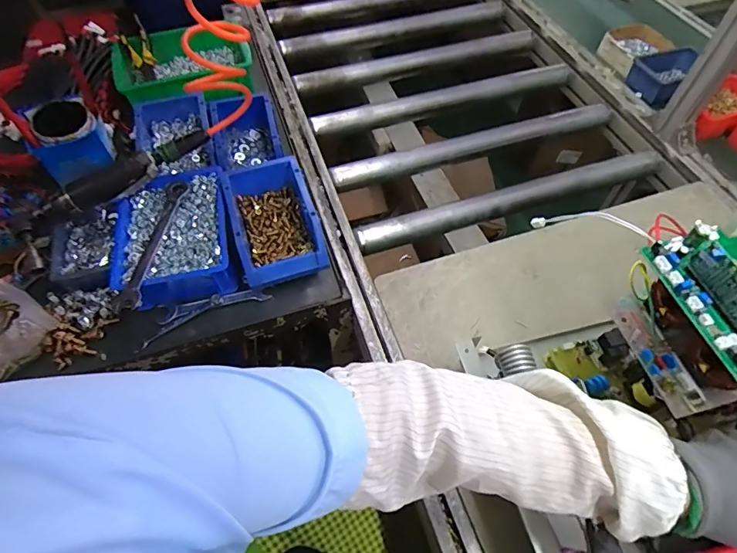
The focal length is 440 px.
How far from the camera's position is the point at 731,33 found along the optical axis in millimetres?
638

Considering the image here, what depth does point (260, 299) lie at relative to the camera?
0.595 m

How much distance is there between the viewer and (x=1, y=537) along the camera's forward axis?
14.2 cm

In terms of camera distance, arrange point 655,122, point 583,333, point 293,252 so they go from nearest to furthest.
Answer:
point 583,333 < point 293,252 < point 655,122

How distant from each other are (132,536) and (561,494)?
10.66 inches

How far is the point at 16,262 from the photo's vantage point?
59.9 centimetres

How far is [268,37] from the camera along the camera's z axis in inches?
37.32

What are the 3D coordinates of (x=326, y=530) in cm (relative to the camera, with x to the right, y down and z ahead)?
(-5.4, 32.4, 56.0)

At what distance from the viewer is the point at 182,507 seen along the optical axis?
18.5 cm

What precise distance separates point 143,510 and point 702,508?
1.162 feet

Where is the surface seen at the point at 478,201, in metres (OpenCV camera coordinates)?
(0.183, -0.126, 0.735)

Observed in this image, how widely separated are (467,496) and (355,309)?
26.2 cm

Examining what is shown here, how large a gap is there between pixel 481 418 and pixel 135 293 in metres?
0.425

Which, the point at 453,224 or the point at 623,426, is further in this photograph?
the point at 453,224

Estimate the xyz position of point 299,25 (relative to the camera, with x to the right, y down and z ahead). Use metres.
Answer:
(-0.164, -0.602, 1.053)

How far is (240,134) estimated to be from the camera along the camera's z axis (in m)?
0.749

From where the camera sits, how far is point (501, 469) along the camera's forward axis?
11.68 inches

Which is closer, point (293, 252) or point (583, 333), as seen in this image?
point (583, 333)

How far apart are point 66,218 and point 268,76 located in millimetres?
450

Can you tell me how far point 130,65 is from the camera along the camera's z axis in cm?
76.5

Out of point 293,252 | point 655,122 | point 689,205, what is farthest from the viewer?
point 655,122

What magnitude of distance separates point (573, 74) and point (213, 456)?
1014 mm

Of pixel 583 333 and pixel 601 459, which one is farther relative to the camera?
pixel 583 333
